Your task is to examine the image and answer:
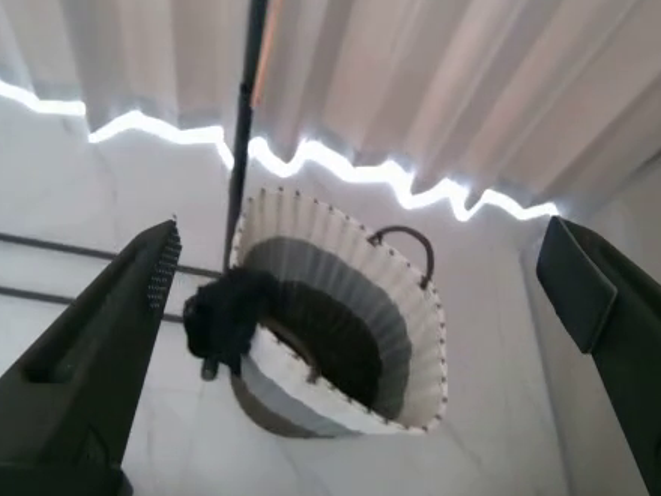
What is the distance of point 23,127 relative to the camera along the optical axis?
4.520 ft

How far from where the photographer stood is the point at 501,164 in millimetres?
1434

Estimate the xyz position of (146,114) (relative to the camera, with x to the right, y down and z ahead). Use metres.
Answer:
(-0.553, -0.400, 1.449)

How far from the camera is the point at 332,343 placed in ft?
3.95

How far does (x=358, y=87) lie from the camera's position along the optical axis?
131.6cm

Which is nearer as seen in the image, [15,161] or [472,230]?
[15,161]

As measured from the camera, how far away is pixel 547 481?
125.1 centimetres

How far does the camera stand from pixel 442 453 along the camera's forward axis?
122.1 centimetres

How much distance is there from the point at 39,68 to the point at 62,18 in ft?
0.69

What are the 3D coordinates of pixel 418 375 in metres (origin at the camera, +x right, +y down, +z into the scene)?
(0.170, 0.245, 0.941)

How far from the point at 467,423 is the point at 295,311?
0.55m

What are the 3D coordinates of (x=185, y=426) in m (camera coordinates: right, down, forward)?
(-0.334, 0.410, 1.114)

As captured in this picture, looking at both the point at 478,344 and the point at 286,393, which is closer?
the point at 286,393

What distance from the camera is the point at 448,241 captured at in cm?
154.7

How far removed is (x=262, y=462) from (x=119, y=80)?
3.547 feet

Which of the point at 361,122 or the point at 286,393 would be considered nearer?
the point at 286,393

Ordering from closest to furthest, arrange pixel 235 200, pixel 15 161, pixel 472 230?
pixel 235 200
pixel 15 161
pixel 472 230

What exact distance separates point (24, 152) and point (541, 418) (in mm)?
1621

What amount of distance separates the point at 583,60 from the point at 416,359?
784 millimetres

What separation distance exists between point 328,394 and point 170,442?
1.669 ft

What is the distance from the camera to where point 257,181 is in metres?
1.49

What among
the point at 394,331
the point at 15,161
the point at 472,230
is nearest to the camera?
the point at 394,331

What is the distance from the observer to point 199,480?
3.490 ft
